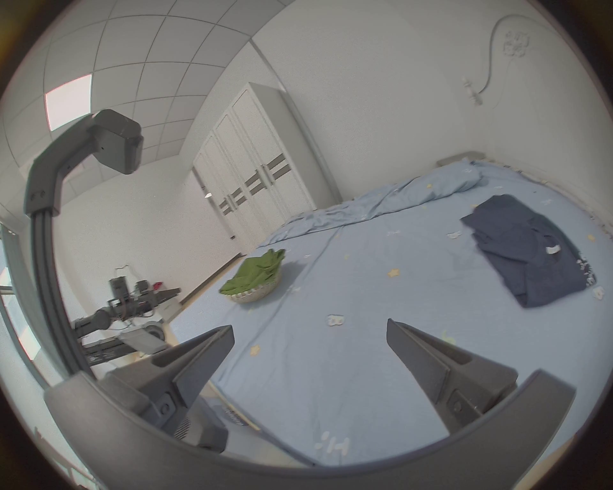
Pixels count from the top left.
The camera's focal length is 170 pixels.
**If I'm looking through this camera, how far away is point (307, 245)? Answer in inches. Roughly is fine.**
37 inches, roughly.

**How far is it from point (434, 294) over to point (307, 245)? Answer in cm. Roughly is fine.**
roughly 71 centimeters

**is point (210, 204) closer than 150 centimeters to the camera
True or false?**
False.

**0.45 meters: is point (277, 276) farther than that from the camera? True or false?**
True.

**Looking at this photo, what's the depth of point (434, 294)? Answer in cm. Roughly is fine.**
The depth is 29 centimeters.

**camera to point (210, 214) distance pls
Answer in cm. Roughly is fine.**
346 centimeters, roughly.

